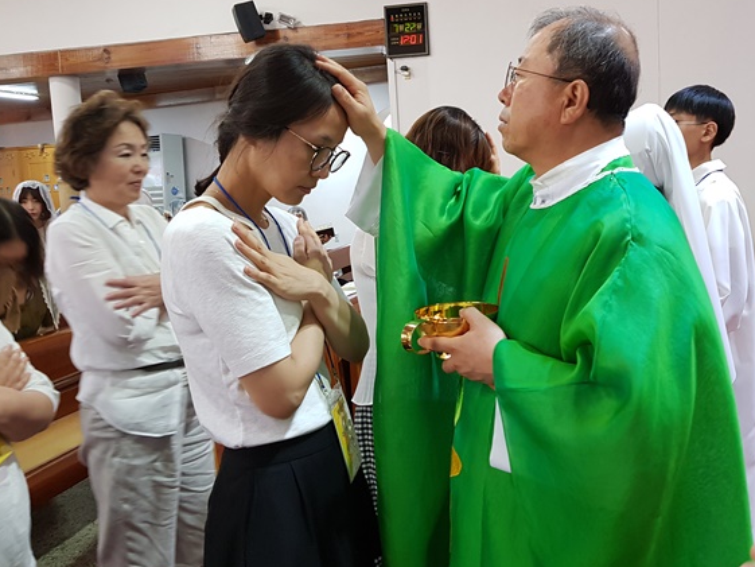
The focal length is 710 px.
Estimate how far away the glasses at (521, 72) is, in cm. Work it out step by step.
Edges: (504, 84), (575, 80)
True size ≈ 11.9 cm
Size in pixels = √((575 - 504)² + (84 - 80)²) = 71 px
Depth = focal length · true size / size in pixels = 710 · 11.9 / 71 = 119.0 cm
